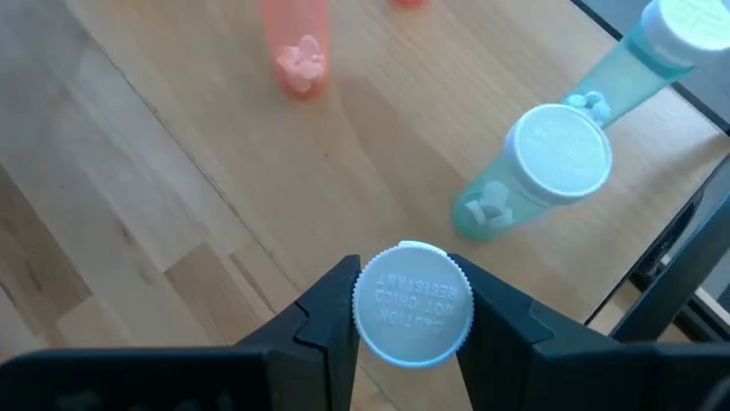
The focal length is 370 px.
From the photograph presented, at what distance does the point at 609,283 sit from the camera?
0.15m

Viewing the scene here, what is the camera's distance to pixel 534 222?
155mm

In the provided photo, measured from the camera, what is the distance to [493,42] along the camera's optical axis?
0.18 metres

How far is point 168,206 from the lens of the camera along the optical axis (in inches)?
11.39

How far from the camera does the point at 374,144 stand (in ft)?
0.52

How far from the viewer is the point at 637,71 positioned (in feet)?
0.43

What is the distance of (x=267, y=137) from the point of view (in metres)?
0.15

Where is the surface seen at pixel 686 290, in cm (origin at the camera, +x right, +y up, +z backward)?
(10.0, -2.7, -11.7)

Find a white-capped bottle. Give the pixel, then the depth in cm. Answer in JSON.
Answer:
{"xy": [413, 303], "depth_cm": 7.9}

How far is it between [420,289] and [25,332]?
0.32m

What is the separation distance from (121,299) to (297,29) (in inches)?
9.45

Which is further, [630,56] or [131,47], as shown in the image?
[131,47]

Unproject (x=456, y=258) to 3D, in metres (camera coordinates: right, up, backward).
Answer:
(0.023, -0.014, -0.103)

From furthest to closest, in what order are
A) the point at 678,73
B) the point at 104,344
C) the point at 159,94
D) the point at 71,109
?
the point at 71,109 → the point at 104,344 → the point at 159,94 → the point at 678,73

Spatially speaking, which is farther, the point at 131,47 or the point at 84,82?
the point at 84,82

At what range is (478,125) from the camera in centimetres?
16.6

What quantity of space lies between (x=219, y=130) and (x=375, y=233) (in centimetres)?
7.7

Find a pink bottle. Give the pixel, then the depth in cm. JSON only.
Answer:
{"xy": [295, 46], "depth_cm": 14.7}

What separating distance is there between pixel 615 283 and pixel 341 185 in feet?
0.39
